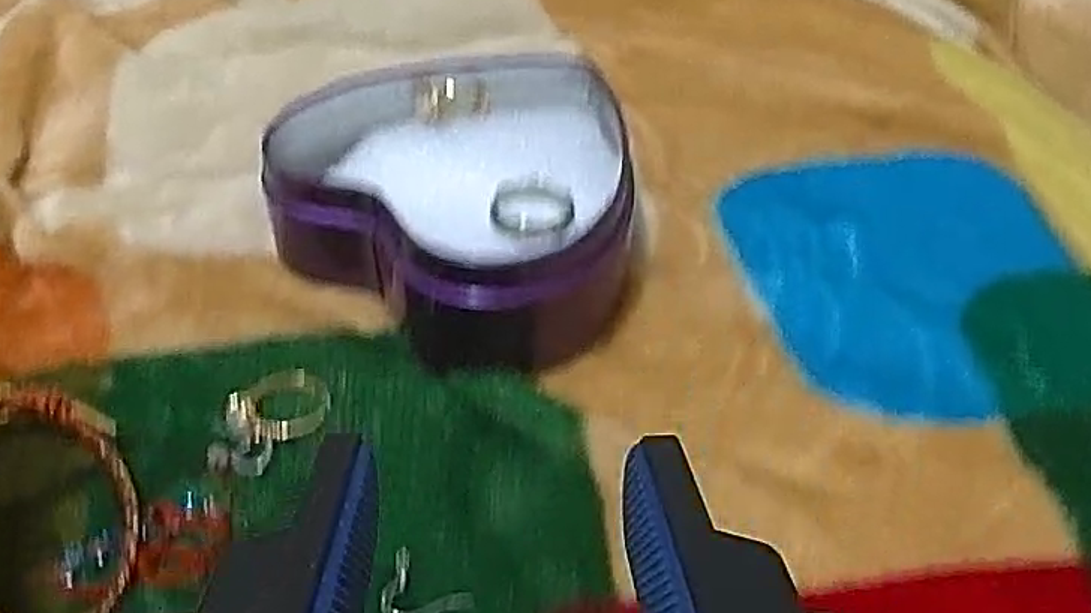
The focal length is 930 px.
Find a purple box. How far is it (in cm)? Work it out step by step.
Pixel: (456, 206)
Opposite edges: (274, 235), (637, 199)
Size in the image = √((637 − 274)² + (235 − 199)²) = 365 px
Physical size ≈ 9.5 cm
Depth = focal length × physical size ÷ size in the image = 930 × 9.5 ÷ 365 = 24.2 cm
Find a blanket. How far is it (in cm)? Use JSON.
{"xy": [818, 24], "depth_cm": 32.1}
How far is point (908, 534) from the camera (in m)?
0.17
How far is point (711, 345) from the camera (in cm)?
22.2
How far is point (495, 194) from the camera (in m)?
0.24
